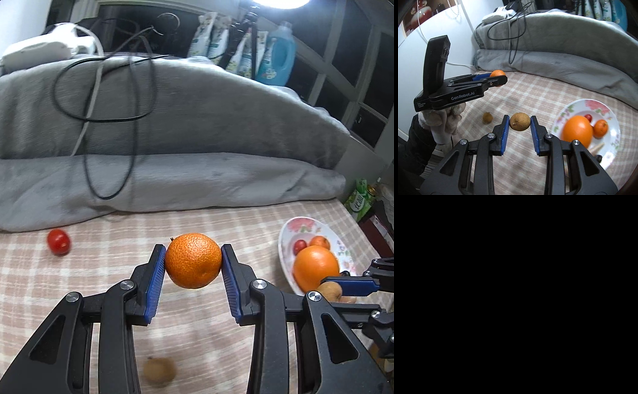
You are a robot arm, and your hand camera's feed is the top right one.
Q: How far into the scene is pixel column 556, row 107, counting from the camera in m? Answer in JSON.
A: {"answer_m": 0.222}
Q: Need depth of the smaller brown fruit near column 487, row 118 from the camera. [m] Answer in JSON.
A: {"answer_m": 0.229}
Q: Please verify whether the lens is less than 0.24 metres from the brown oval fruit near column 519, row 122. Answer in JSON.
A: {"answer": true}
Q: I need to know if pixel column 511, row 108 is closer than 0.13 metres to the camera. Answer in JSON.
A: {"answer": false}
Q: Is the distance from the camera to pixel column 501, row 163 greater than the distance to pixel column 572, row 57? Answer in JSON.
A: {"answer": false}
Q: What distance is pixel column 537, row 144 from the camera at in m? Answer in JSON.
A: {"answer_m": 0.070}
